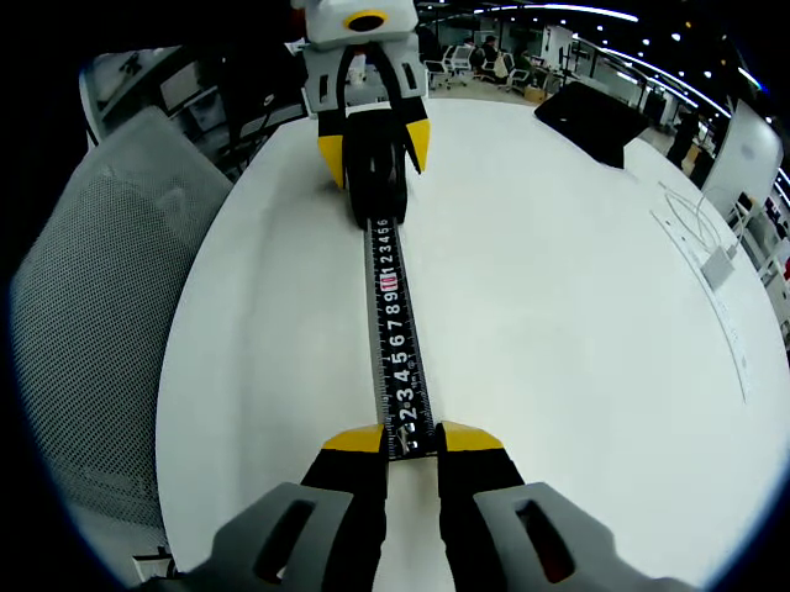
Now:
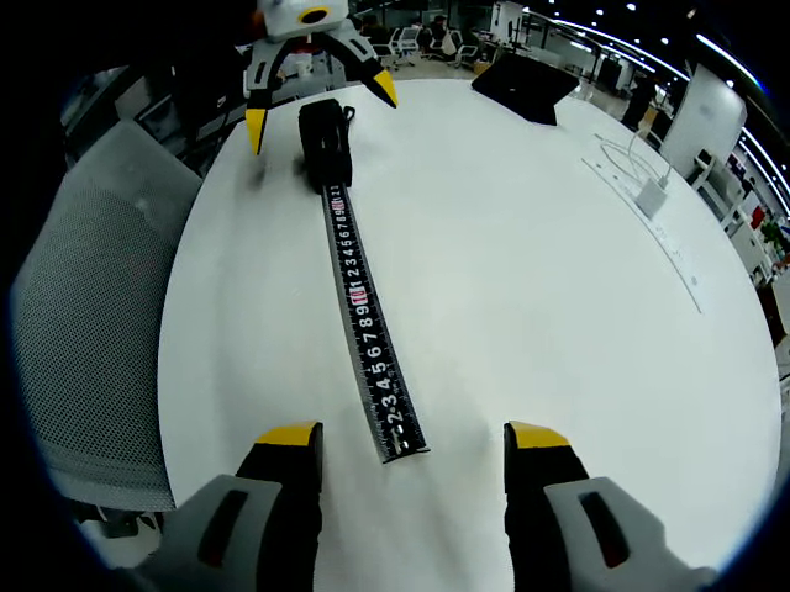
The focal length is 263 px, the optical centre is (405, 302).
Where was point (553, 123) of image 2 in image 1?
[620, 167]
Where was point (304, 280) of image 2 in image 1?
[332, 337]
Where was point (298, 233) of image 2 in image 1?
[331, 271]
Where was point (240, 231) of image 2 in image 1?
[264, 253]
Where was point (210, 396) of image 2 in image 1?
[209, 447]
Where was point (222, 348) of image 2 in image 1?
[227, 397]
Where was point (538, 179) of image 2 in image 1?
[610, 235]
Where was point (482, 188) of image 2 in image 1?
[553, 241]
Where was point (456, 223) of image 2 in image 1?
[523, 287]
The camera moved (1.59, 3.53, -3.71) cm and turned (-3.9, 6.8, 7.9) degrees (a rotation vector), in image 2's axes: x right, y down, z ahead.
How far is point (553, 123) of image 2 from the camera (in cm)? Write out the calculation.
Match in image 1: (620, 167)
Lens distortion: too large to triangulate
Estimated depth ≈ 36.1 cm
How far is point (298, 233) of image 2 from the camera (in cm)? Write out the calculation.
Match in image 1: (331, 271)
Lens distortion: too large to triangulate
Estimated depth ≈ 21.3 cm
